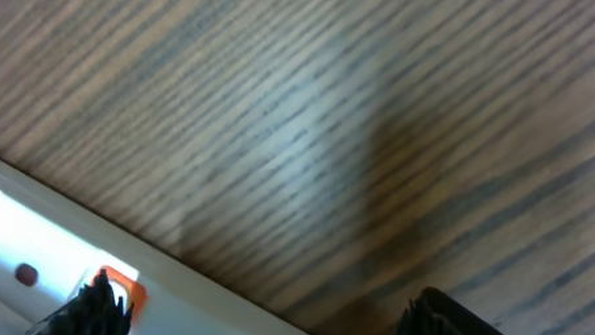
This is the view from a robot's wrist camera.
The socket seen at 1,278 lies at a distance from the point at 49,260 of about 1.3 centimeters.
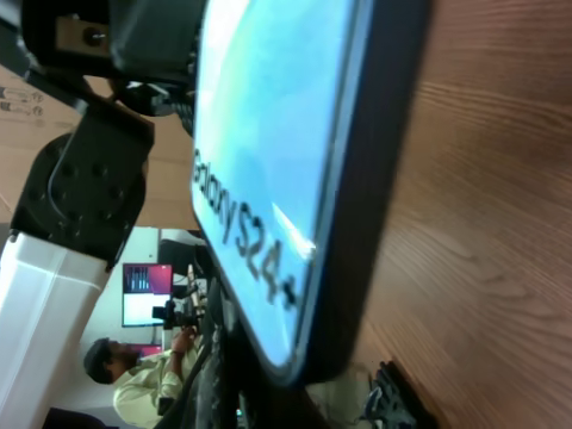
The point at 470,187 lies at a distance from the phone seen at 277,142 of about 43.4 centimeters.
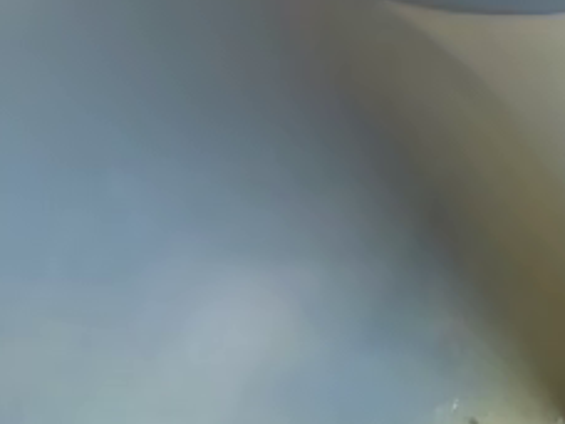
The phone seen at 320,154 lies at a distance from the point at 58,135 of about 2.4 centimeters.
